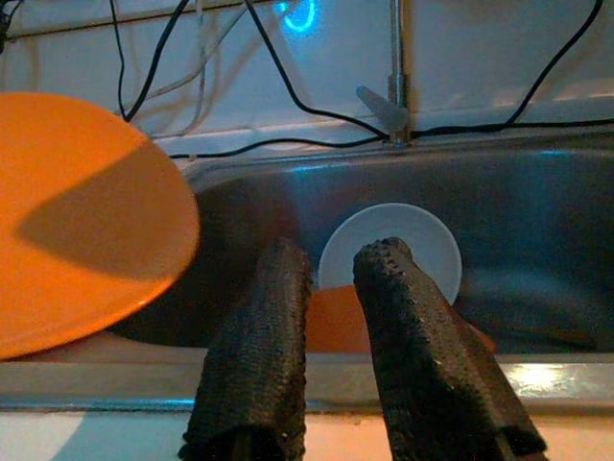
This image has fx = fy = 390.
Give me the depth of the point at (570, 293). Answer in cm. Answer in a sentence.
It's about 43.5 centimetres away.

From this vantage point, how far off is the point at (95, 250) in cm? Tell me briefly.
Roughly 22.9 centimetres.

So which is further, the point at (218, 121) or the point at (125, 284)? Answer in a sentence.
The point at (218, 121) lies farther out.

